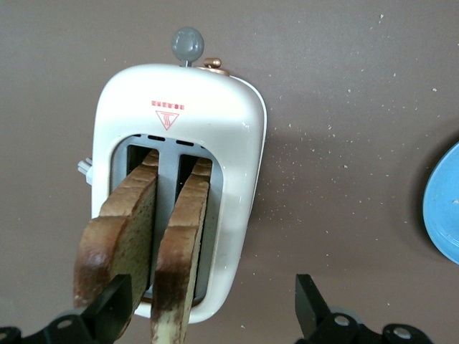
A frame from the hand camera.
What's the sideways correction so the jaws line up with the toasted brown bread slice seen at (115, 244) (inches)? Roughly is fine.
2 inches to the left to line up with the toasted brown bread slice seen at (115, 244).
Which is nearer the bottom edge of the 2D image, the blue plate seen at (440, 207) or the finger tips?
The finger tips are closer to the bottom edge than the blue plate seen at (440, 207).
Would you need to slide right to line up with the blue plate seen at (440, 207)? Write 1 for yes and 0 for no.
1
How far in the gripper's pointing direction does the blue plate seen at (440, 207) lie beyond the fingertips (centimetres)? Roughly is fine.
18 centimetres in the pointing direction.
